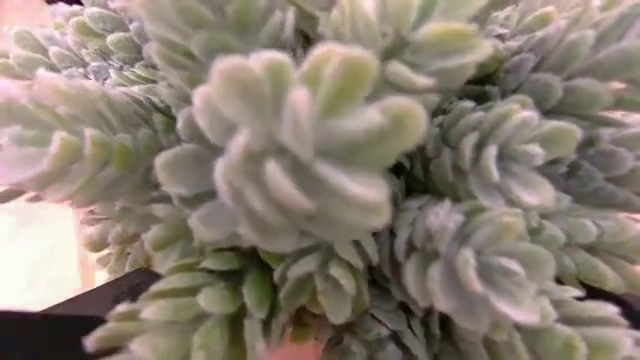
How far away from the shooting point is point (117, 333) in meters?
0.054

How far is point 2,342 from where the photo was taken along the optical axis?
3.8 cm
